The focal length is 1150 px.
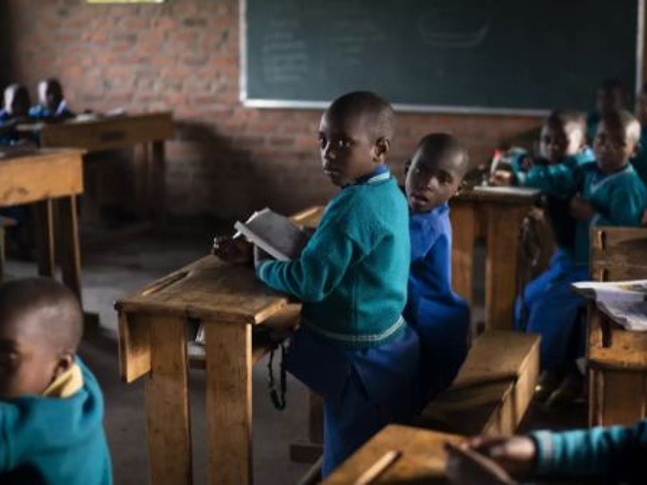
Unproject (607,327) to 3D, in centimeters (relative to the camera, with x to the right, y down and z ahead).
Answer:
(61, 18, 250)

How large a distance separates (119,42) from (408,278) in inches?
230

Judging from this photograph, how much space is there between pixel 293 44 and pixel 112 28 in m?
1.58

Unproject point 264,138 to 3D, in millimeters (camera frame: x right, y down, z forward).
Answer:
(-432, -759, 8333)

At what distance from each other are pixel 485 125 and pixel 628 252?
4375 millimetres

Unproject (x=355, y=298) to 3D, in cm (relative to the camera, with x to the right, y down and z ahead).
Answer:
(8, 14, 294)

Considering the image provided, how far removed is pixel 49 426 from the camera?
179 centimetres

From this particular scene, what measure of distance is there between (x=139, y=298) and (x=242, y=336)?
0.91 feet

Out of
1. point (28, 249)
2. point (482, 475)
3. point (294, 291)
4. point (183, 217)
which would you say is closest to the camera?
point (482, 475)

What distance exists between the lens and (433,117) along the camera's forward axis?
306 inches

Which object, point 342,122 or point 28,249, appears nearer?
point 342,122

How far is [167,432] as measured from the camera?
3.00 meters

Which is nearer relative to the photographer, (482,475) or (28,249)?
(482,475)

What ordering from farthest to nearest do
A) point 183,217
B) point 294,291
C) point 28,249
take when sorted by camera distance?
point 183,217, point 28,249, point 294,291

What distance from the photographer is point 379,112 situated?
2929 millimetres

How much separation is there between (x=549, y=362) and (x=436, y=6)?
3705 mm

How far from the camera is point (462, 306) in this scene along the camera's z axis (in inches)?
136

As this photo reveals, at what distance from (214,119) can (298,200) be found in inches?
34.6

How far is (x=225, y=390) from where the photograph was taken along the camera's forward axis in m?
2.91

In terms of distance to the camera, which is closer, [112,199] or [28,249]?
[28,249]

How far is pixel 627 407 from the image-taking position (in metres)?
2.42

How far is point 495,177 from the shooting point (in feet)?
16.2

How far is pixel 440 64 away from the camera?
7.65m
